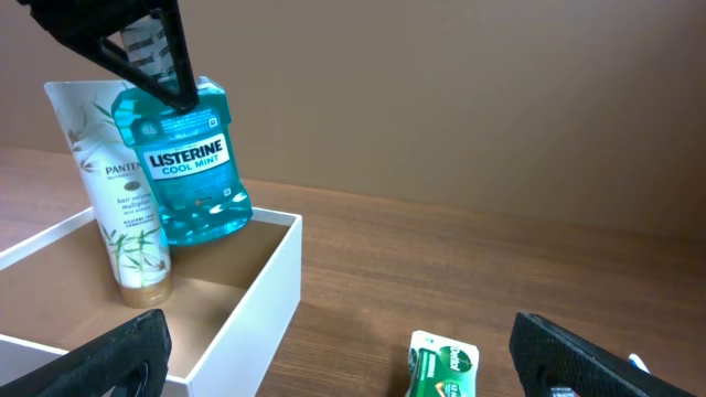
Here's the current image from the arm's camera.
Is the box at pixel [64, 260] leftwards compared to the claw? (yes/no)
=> yes
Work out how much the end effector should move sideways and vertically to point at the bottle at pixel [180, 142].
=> left by 12.0 centimeters / up by 0.2 centimeters
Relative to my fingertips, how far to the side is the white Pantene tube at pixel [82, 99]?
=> left by 20.3 centimeters
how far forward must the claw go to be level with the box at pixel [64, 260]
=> 17.2 centimeters
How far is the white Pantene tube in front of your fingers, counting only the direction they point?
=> 20.0 centimeters
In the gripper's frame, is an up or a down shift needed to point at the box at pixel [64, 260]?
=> down
